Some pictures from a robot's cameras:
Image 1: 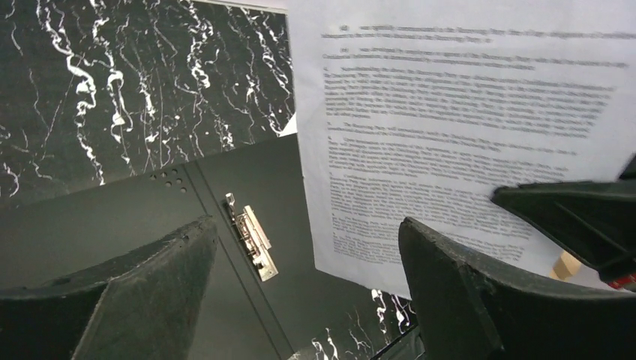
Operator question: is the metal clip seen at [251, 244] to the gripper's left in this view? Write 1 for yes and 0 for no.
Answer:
1
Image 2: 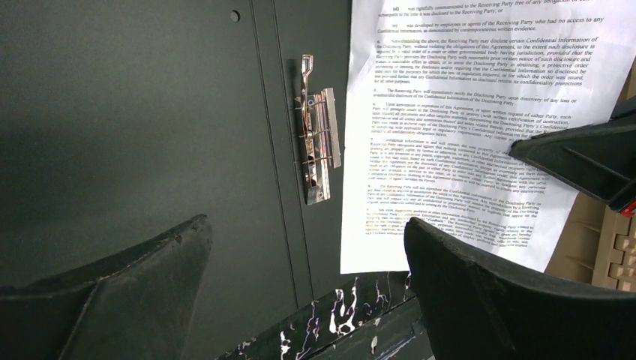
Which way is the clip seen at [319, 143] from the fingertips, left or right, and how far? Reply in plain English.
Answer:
It comes to 8 millimeters right.
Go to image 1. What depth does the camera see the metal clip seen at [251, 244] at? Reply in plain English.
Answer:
Its depth is about 464 millimeters.
